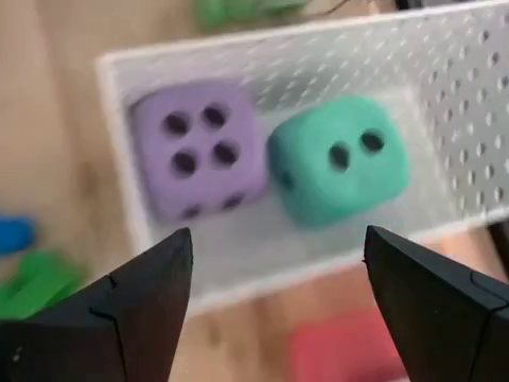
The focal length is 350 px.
**Seen from the wrist camera, is moving the white perforated plastic basket @ (x=448, y=62) toward the soft teal foam die a move to the right or to the left?**
Left

**On screen, must the soft teal foam die move down or up to reach the white perforated plastic basket @ (x=448, y=62)?**
Up

